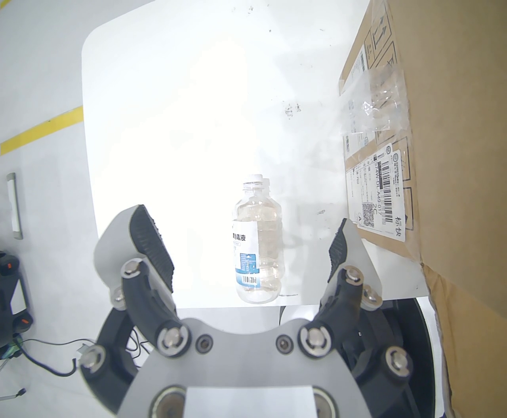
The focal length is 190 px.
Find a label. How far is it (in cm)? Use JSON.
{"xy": [375, 198], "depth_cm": 19.0}
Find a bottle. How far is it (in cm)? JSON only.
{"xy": [258, 241], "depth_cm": 25.1}
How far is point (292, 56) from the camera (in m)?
0.29
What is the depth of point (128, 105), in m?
0.34
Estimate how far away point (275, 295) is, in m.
0.26
